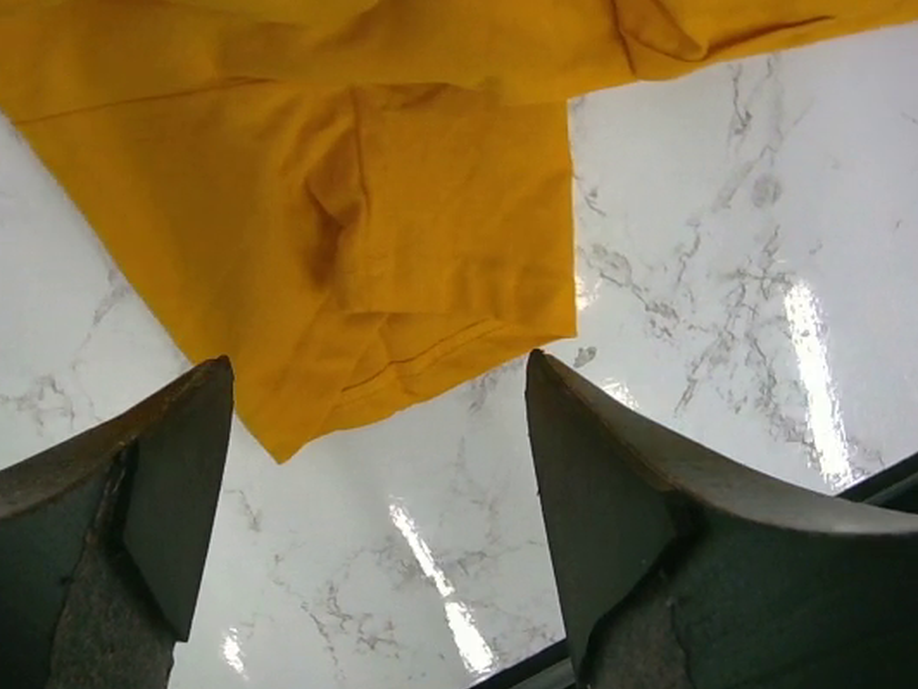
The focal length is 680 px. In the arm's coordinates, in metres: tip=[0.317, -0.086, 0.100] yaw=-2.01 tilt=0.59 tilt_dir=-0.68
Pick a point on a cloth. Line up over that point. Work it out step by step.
Cloth: at (295, 80)
Where the gripper would land: (344, 280)
Offset right in the picture ≈ -0.012 m
Offset up in the picture ≈ 0.061 m
Picture right, in the arm's axes = (cos(yaw), sin(yaw)) = (cos(-2.01), sin(-2.01)) = (-0.425, -0.905)
Picture up, in the arm's axes = (-sin(yaw), cos(yaw)) = (0.905, -0.425)
Move = offset right × picture right + offset up × picture up = -0.012 × (-0.425, -0.905) + 0.061 × (0.905, -0.425) = (0.060, -0.015) m
Goal = tip + move = (0.317, -0.086) + (0.060, -0.015) = (0.377, -0.101) m
Distance to move = √(0.060² + (-0.015)²) = 0.062 m
Lined up already (within 0.02 m)? 0.062 ≥ 0.02, so no
